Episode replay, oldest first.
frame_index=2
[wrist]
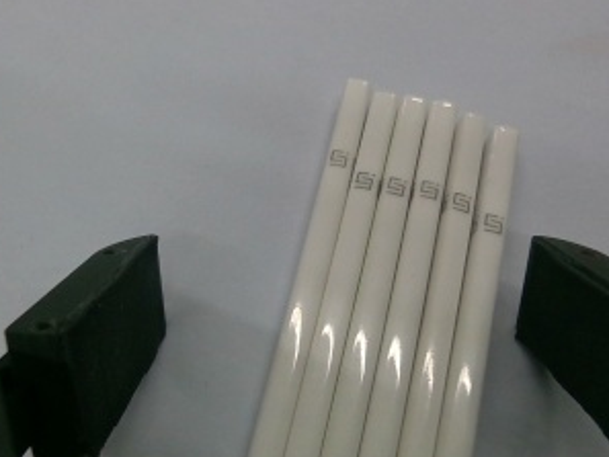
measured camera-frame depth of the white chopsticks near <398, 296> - 99 mm.
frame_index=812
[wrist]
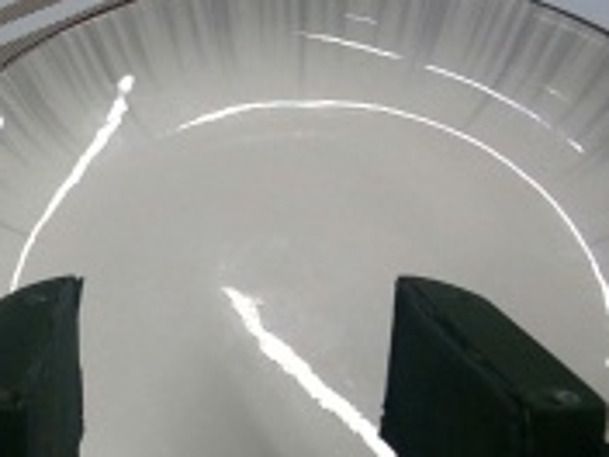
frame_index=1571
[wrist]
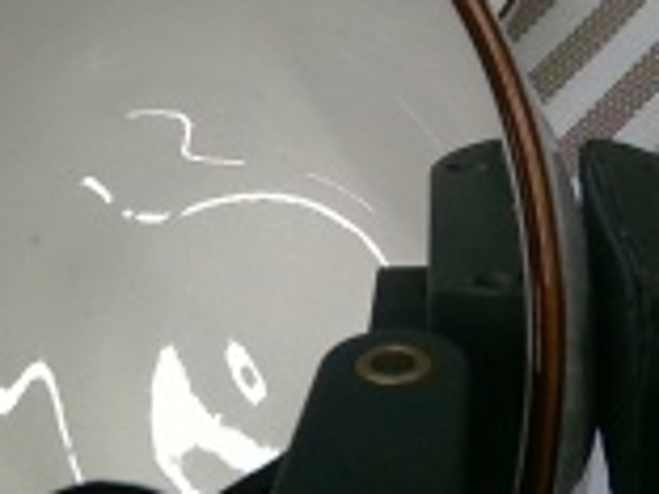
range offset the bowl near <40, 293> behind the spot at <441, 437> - 131 mm.
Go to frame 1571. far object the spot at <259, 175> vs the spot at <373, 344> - The spot at <259, 175>.
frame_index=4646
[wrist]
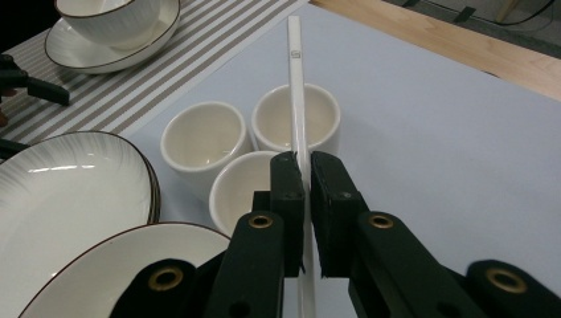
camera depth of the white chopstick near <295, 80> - 124 mm.
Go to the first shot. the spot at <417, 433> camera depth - 86 mm.
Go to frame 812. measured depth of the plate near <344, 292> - 179 mm.
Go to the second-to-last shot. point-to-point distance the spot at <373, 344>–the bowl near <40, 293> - 134 mm.
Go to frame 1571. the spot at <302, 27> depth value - 159 mm.
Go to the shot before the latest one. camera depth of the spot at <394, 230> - 170 mm.
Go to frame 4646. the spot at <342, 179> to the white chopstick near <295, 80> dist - 58 mm.
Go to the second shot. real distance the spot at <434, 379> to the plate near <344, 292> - 89 mm.
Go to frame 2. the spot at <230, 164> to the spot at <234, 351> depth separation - 23 mm.
